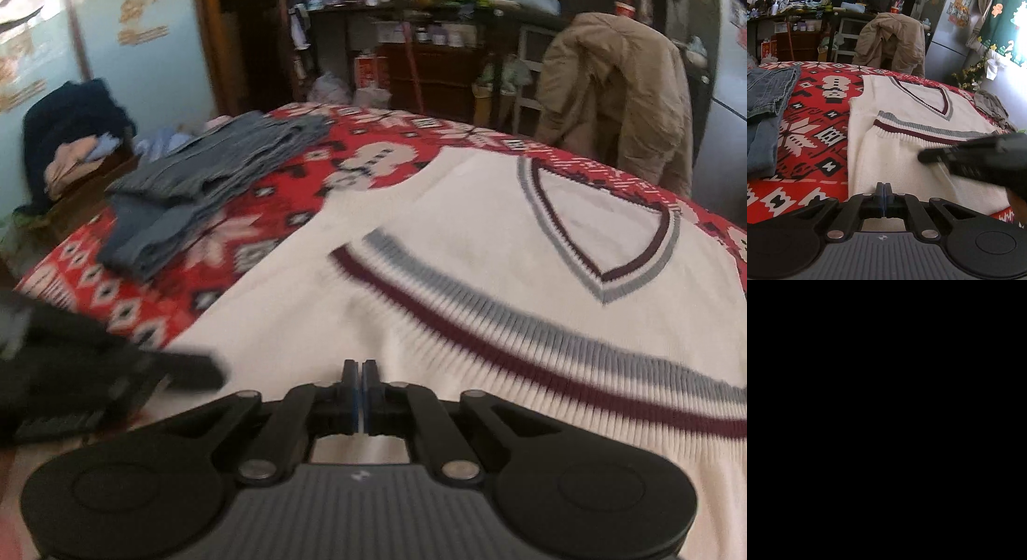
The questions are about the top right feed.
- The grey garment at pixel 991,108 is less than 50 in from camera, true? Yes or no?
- yes
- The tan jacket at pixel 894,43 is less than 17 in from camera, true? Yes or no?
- no
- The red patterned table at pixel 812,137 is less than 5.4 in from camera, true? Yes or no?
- no
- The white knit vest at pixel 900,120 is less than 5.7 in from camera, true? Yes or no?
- no
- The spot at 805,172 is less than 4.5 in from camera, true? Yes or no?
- no
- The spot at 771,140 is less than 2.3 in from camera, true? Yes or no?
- no
